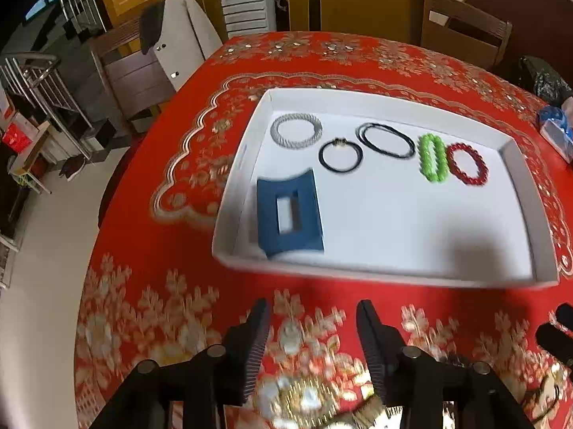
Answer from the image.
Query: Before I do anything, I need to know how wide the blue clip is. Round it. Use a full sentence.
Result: Width-wise, the blue clip comes in at 5 centimeters.
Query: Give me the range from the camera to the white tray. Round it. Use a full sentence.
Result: The white tray is at a depth of 21 centimeters.
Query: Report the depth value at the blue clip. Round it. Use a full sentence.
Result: The z-distance from the camera to the blue clip is 18 centimeters.
